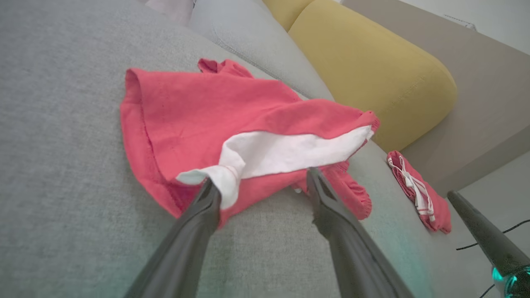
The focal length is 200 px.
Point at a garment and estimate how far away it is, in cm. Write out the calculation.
Location: (199, 108)
Edge pixels: (122, 134), (352, 155)
Size in pixels = √((352 - 122)² + (155 - 134)²) = 231 px
True size ≈ 19.2 cm
Depth = focal length × true size / size in pixels = 200 × 19.2 / 231 = 16.6 cm
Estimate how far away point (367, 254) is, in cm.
6.1
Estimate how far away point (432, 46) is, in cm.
87.5
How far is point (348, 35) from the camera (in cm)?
93.8
